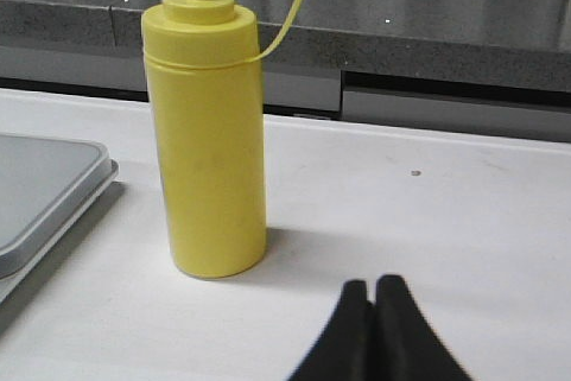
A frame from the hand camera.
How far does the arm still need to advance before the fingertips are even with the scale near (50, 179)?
0.268m

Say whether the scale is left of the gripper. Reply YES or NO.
YES

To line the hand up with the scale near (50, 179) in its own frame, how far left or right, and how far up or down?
left by 0.222m, then down by 0.079m

